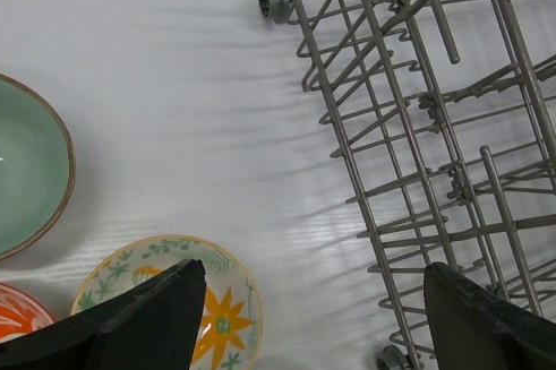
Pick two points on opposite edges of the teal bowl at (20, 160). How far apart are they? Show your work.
Physical size ~ 10.3 cm
Opposite edges: (20, 84), (20, 249)
Size in pixels = 249 - 84 = 165 px
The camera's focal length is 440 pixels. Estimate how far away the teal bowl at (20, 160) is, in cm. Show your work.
Distance = focal length * physical size / size in pixels = 440 * 10.3 / 165 = 27.5 cm
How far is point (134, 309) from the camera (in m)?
0.098
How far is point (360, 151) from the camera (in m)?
0.394
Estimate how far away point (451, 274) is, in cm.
12.5
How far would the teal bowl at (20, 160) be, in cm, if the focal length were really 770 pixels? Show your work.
Distance = focal length * physical size / size in pixels = 770 * 10.3 / 165 = 48.1 cm
